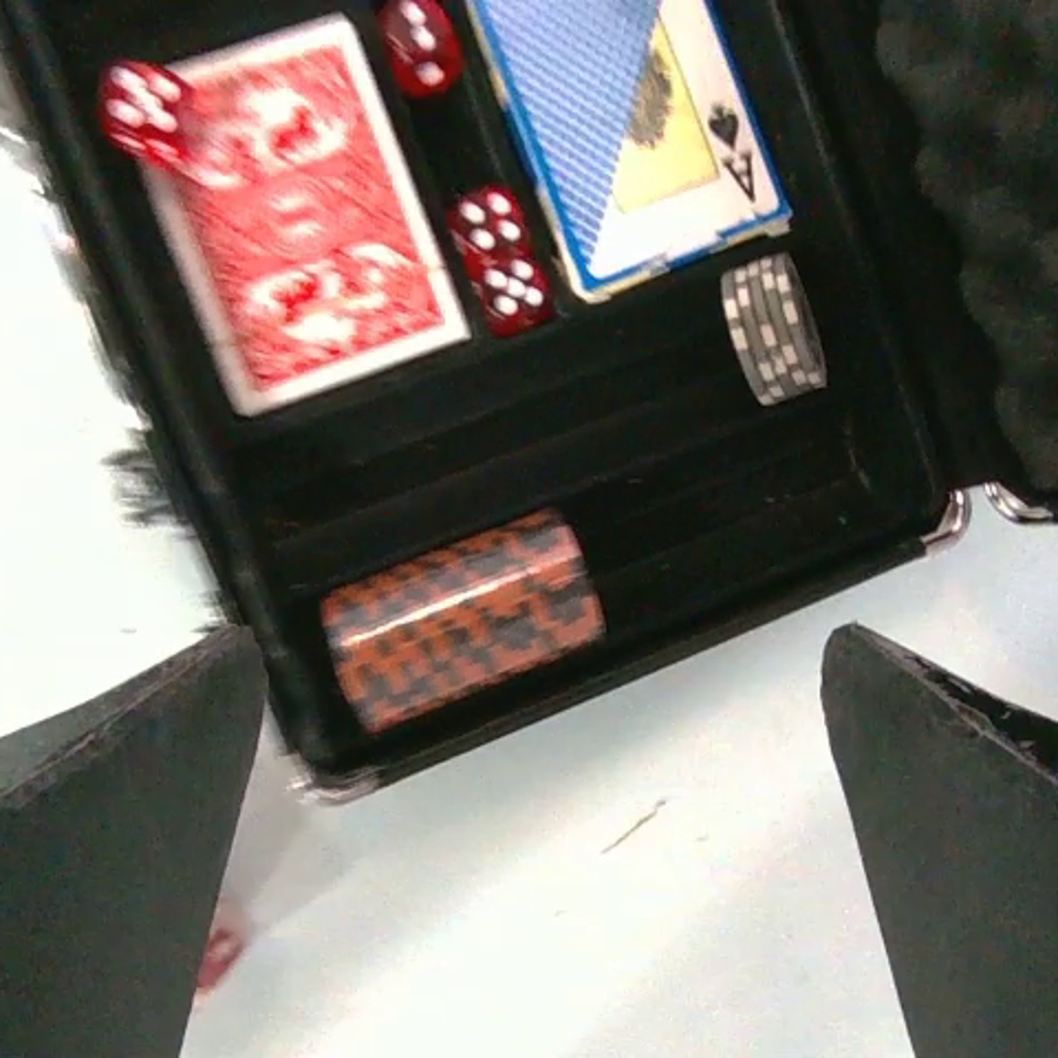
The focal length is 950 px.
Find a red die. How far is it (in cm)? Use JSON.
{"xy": [146, 115], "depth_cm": 22.8}
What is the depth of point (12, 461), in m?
0.273
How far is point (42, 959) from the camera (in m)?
0.085
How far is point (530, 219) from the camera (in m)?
0.266
